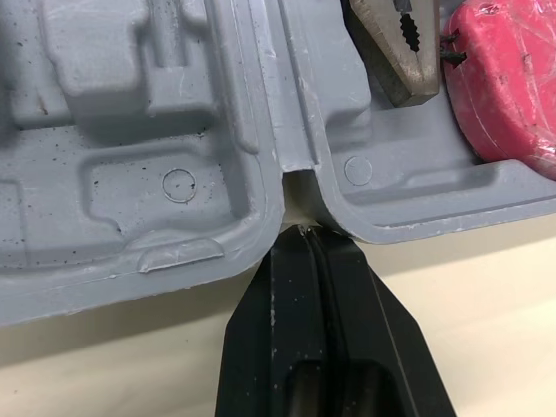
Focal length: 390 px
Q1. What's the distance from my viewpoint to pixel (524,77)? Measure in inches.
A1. 4.1in

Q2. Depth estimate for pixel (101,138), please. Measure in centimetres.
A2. 8.4cm

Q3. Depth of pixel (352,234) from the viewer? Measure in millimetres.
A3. 82mm

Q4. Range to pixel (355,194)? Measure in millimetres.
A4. 97mm

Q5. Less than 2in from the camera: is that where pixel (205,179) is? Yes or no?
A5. no

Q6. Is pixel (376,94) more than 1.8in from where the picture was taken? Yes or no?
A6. yes

